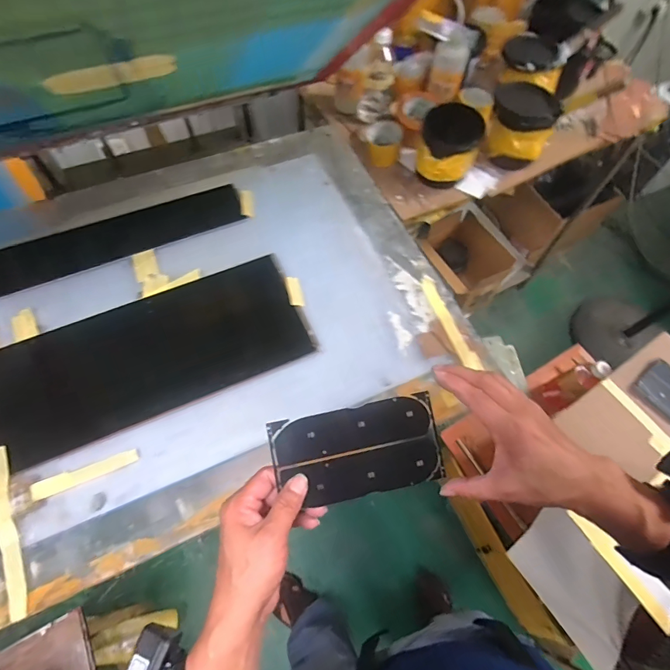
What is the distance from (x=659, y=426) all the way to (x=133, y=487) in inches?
34.61

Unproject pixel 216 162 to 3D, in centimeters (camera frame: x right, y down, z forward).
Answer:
(-26.0, -37.8, 84.5)

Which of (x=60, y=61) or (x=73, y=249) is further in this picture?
(x=73, y=249)

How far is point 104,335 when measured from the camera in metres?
0.962

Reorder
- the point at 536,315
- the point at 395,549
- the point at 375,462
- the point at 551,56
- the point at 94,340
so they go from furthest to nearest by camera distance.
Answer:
1. the point at 536,315
2. the point at 395,549
3. the point at 94,340
4. the point at 551,56
5. the point at 375,462

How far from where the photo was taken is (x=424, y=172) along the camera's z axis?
0.794 metres

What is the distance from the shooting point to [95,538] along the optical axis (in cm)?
49.9

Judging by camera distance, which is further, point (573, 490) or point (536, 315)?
point (536, 315)

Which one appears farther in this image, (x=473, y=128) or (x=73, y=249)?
(x=73, y=249)

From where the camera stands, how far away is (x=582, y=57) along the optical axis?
88.1 centimetres

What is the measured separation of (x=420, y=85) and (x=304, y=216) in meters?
0.488

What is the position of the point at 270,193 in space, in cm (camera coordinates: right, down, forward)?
(-13.2, -29.0, 78.9)

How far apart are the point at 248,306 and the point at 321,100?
0.568 m

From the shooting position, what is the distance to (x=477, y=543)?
3.530ft

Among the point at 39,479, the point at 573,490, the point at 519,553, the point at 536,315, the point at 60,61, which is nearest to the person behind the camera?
the point at 573,490

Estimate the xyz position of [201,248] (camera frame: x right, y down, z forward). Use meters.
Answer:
(-0.263, -0.170, 0.760)

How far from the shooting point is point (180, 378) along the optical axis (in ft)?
3.517

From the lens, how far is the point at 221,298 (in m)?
1.081

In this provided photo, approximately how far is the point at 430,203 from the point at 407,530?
103.3 centimetres

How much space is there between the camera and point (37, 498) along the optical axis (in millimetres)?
519

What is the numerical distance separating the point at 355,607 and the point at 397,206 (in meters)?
1.218

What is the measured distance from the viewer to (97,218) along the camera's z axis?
31.40 inches

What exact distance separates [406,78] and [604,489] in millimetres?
981
